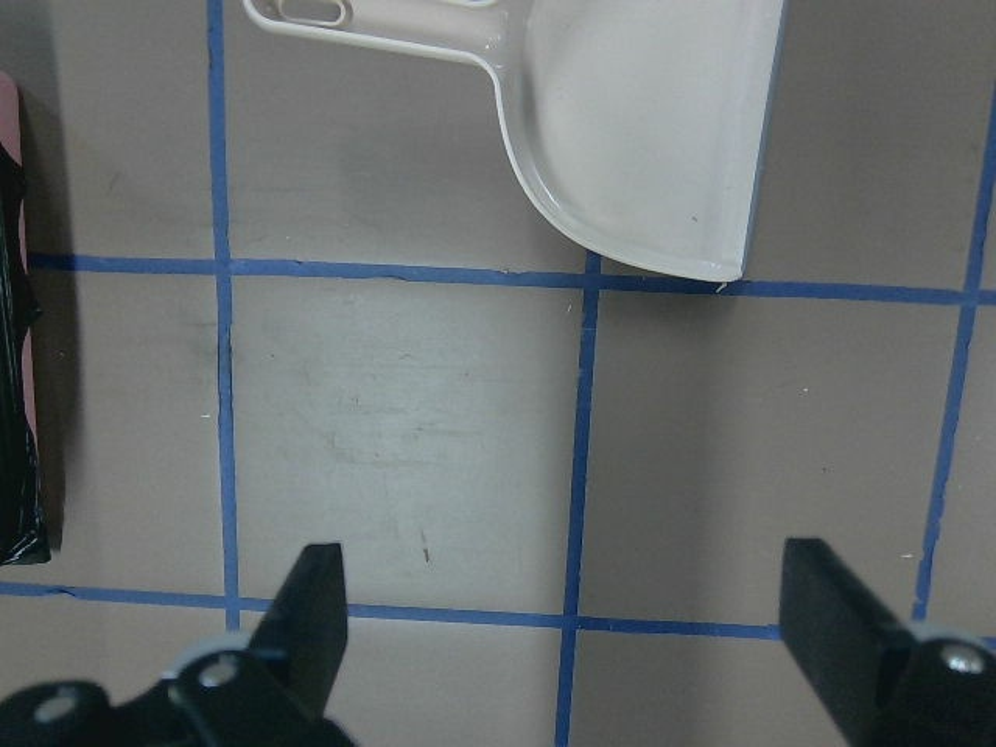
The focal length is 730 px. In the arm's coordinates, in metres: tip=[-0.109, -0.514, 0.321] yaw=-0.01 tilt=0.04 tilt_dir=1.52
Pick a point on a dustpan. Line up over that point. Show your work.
Dustpan: pixel (631, 100)
Going straight down, the gripper lands at: (538, 346)
Error right in the image ~ 0.057 m
Error up in the image ~ 0.153 m
Image right, in the arm's axes = (cos(yaw), sin(yaw)) = (cos(-0.01), sin(-0.01)) = (1.000, -0.010)
Image up, in the arm's axes = (-sin(yaw), cos(yaw)) = (0.010, 1.000)
Move = error right * image right + error up * image up = 0.057 * (1.000, -0.010) + 0.153 * (0.010, 1.000) = (0.059, 0.152) m
New position = tip + move = (-0.109, -0.514) + (0.059, 0.152) = (-0.050, -0.362) m
Length of the move = sqrt(0.059**2 + 0.152**2) = 0.163 m
Lined up before the move (within 0.02 m)? 0.163 >= 0.02, so no
